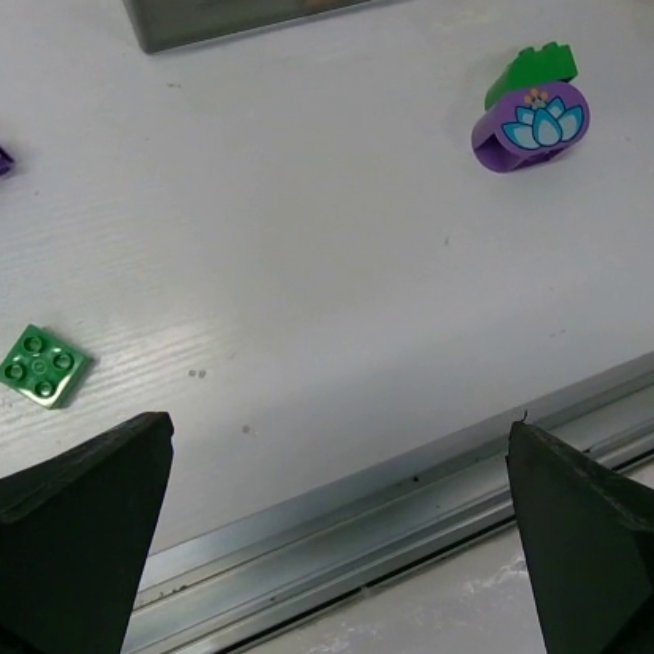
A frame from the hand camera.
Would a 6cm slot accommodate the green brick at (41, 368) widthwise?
yes
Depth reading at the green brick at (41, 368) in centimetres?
Around 30.4cm.
